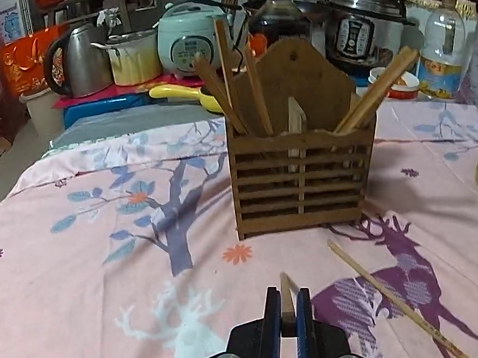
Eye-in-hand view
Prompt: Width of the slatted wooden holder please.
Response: Approx. 14.4 cm

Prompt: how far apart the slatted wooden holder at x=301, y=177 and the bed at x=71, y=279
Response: Approx. 26.8 cm

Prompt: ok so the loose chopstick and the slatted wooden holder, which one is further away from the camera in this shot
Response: The slatted wooden holder

